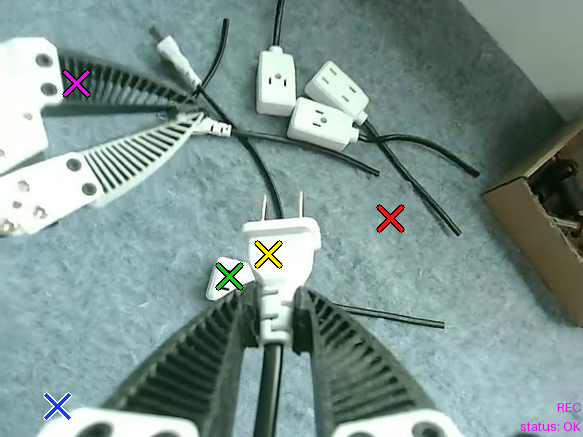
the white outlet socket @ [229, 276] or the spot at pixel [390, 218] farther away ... the spot at pixel [390, 218]
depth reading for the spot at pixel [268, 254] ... 11.8 centimeters
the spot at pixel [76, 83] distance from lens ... 15.4 centimeters
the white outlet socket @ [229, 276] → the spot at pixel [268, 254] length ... 16.3 centimeters
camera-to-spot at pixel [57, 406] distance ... 24.5 centimeters
